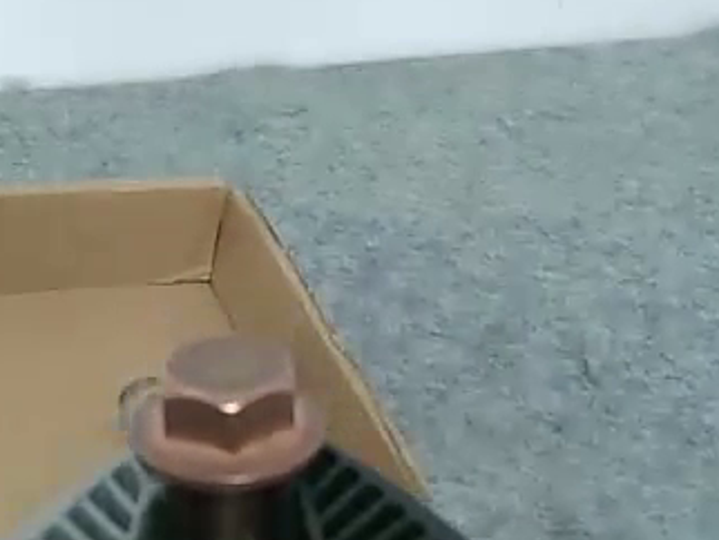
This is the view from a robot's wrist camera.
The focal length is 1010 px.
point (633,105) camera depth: 21.9 in
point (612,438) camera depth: 13.4 in
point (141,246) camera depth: 13.1 in
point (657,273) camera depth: 16.8 in
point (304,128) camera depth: 18.0 in
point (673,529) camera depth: 12.2 in
